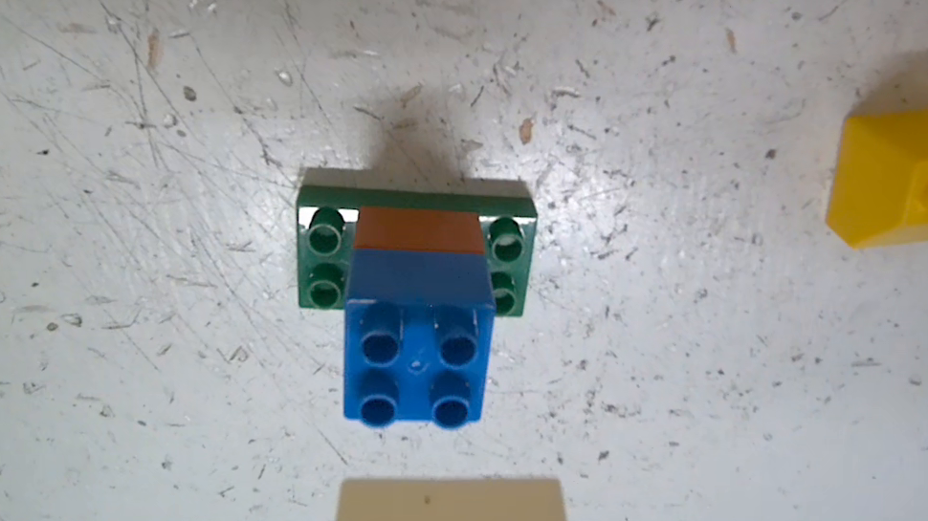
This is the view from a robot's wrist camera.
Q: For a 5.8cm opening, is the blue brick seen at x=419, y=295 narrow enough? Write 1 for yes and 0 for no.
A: 1
